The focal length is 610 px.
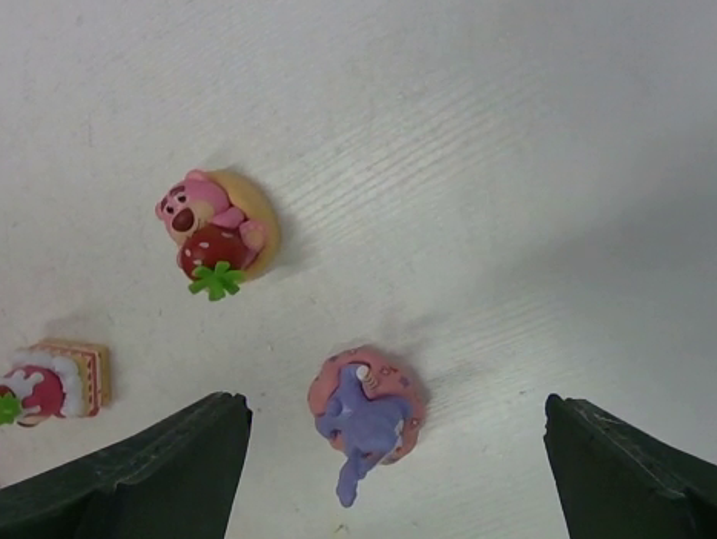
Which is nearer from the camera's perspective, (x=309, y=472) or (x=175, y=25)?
(x=175, y=25)

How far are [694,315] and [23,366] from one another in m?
0.361

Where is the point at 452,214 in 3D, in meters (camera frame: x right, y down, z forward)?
(0.047, -0.027, 0.302)

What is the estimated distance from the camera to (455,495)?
32.9 centimetres

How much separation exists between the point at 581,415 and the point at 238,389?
0.269 meters

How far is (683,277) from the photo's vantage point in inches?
10.81

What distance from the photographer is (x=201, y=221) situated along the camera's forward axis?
30.3 centimetres

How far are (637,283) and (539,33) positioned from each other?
126 mm

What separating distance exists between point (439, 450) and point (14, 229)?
11.39 inches

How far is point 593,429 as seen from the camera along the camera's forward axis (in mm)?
108

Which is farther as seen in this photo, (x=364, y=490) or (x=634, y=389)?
(x=364, y=490)

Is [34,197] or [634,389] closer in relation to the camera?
[634,389]

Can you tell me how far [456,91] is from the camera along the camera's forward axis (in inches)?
11.47

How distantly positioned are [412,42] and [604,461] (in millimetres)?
241

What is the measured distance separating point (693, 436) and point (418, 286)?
0.514ft

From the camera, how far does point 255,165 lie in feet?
1.079

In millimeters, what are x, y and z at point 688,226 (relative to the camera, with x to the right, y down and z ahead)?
(153, -20, 271)

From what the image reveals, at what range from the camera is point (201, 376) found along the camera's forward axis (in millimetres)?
363

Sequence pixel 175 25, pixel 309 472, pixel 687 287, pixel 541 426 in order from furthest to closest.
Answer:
pixel 309 472, pixel 175 25, pixel 541 426, pixel 687 287

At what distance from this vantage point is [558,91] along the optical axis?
10.93 inches

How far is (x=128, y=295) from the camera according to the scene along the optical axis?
368 mm

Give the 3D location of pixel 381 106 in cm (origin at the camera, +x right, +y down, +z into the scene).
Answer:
(1.2, -8.1, 30.4)

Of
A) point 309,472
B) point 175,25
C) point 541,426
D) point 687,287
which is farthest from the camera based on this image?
point 309,472
